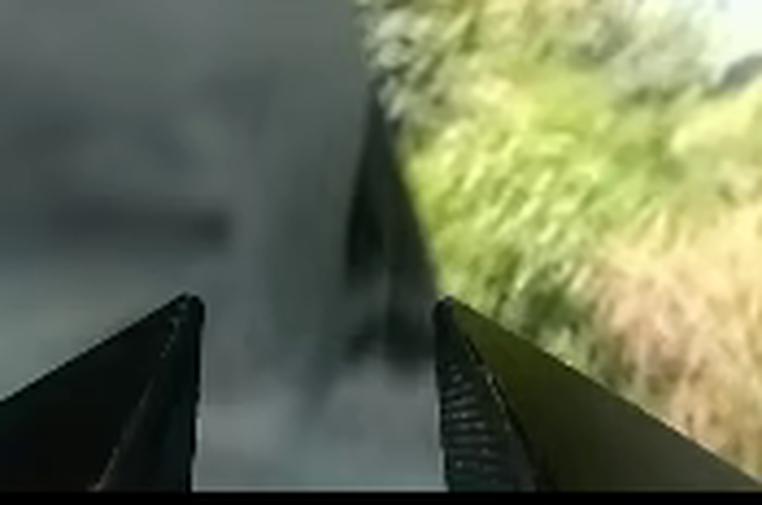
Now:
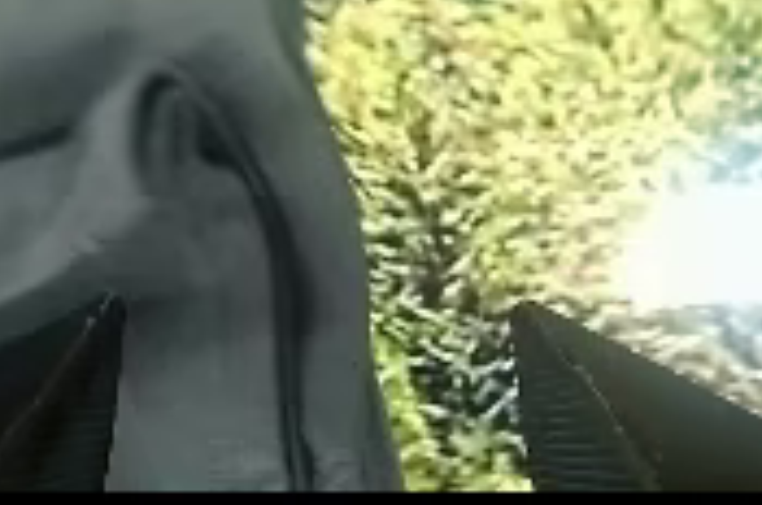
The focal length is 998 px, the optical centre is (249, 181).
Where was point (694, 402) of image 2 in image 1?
on the gripper
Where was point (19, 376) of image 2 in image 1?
on the gripper
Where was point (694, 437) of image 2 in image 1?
on the gripper
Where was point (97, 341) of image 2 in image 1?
on the gripper
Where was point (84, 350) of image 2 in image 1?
on the gripper
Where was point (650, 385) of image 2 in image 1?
on the gripper
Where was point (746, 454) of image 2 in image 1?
on the gripper
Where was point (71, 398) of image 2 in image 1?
on the gripper
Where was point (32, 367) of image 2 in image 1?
on the gripper
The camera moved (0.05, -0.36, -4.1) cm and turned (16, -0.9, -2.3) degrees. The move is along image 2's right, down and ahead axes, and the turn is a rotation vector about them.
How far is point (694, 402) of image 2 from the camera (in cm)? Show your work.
In image 1: it moves with the camera, so can't triangulate
Depth by eye ≈ 12.3 cm
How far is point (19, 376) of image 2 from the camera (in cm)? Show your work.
In image 1: it moves with the camera, so can't triangulate
Depth by eye ≈ 13.1 cm
